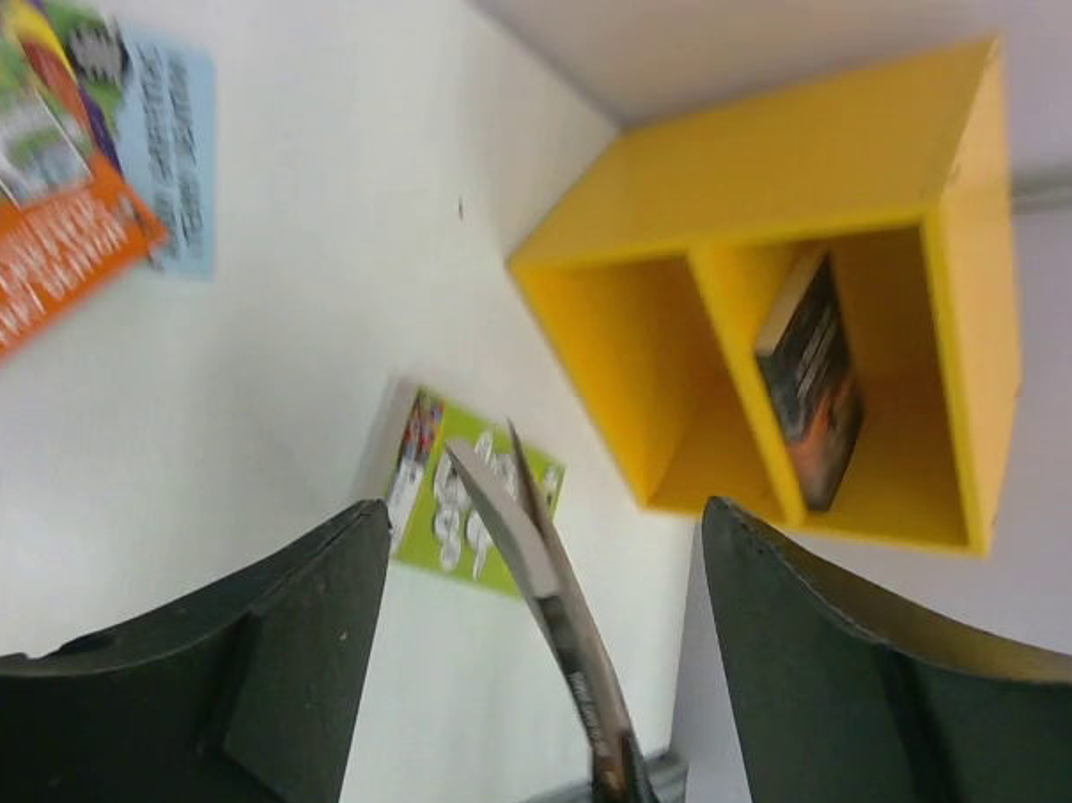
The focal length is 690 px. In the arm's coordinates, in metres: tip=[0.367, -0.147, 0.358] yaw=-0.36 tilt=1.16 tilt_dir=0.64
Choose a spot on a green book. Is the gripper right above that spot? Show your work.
Green book: pixel (442, 536)
Spot straight below the gripper: (59, 468)
Offset right in the picture ≈ 0.255 m
Offset up in the picture ≈ -0.063 m
Picture right, in the arm's axes = (cos(yaw), sin(yaw)) = (cos(-0.36), sin(-0.36)) = (0.936, -0.352)
Picture up, in the arm's axes = (-sin(yaw), cos(yaw)) = (0.352, 0.936)
Move = offset right × picture right + offset up × picture up = 0.255 × (0.936, -0.352) + (-0.063) × (0.352, 0.936) = (0.217, -0.149) m
Goal = tip + move = (0.367, -0.147) + (0.217, -0.149) = (0.584, -0.296) m
Length of the move = √(0.217² + (-0.149)²) = 0.263 m
Lined up (within 0.02 m)? 0.263 ≥ 0.02, so no
